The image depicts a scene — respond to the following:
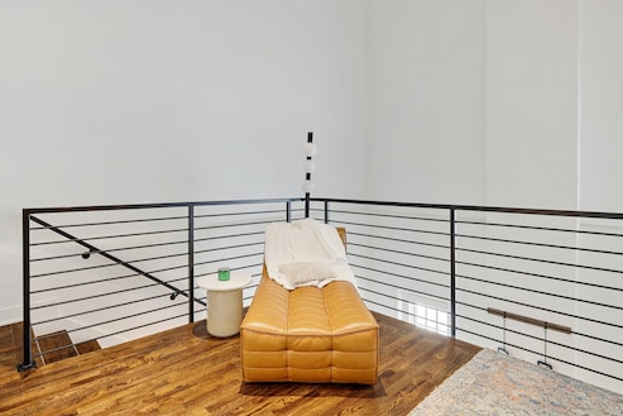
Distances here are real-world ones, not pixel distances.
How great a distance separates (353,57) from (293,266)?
3.60m

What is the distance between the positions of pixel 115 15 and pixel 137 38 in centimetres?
24

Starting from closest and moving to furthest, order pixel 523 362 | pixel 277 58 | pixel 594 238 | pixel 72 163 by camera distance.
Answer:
pixel 523 362 → pixel 72 163 → pixel 594 238 → pixel 277 58

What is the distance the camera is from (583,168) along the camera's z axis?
3.47m

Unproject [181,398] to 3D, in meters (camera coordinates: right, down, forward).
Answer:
(-0.69, 1.00, 1.90)

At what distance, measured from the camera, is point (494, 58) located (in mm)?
3862

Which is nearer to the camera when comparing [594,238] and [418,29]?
[594,238]

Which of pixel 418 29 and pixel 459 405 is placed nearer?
pixel 459 405

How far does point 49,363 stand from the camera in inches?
89.3

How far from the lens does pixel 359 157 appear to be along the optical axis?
5.21 meters

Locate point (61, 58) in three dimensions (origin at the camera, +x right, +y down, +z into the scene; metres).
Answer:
(-2.04, -1.22, 2.71)

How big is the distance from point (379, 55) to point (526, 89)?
205cm

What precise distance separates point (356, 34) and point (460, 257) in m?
3.31

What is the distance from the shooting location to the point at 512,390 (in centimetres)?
207

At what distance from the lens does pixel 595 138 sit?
3414 millimetres

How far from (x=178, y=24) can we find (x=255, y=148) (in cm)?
146

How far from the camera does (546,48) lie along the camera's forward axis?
11.6ft

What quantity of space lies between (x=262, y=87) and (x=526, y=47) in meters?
2.74

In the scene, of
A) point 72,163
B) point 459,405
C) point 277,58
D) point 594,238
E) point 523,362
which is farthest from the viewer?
point 277,58

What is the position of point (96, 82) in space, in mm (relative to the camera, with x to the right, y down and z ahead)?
(-1850, -1078, 2892)

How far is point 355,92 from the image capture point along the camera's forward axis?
5093 mm

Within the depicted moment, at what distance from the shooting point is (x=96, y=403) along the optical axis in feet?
6.00

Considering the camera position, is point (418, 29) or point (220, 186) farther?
point (418, 29)
